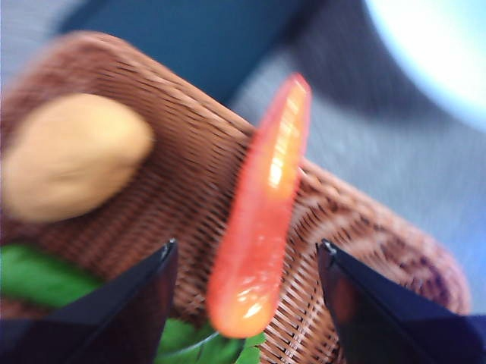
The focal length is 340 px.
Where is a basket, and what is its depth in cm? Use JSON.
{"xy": [179, 193], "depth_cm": 25.5}
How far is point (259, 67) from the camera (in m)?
0.290
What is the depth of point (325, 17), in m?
0.301
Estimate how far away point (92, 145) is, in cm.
20.4
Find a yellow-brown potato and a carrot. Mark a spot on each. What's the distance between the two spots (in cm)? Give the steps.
Yellow-brown potato: at (78, 148), depth ≈ 20.2 cm
Carrot: at (244, 286), depth ≈ 17.7 cm
Difference in the image plane ≈ 12.2 cm
Depth difference = 20.2 − 17.7 = 2.5 cm
Total distance = √(difference in the image plane² + depth difference²) = √(12.2² + 2.5²) = 12.5 cm
